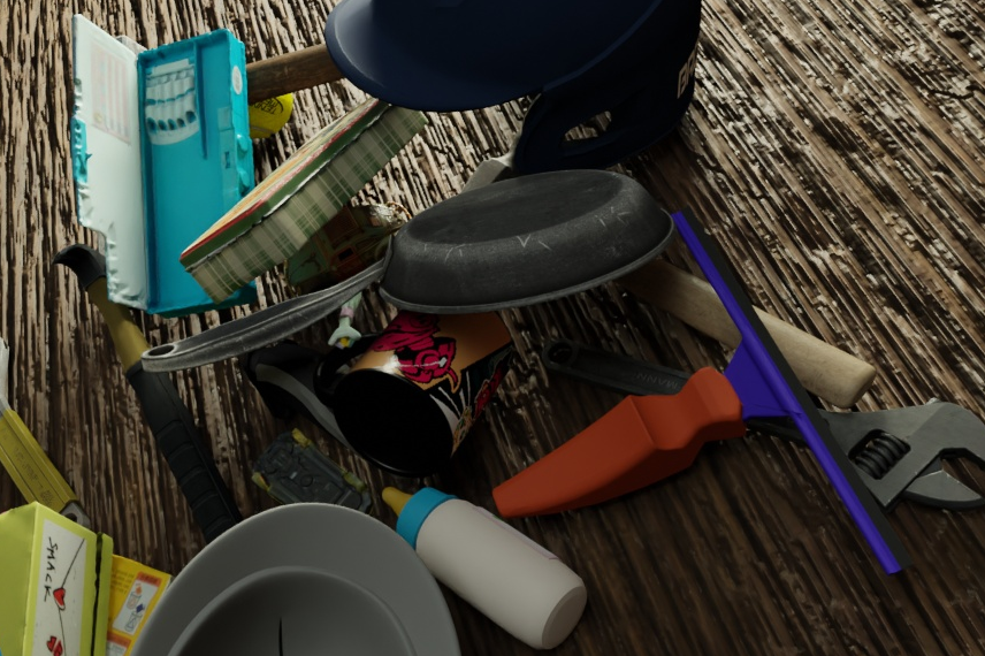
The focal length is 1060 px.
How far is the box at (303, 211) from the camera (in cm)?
78.9
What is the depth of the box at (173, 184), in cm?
81.9
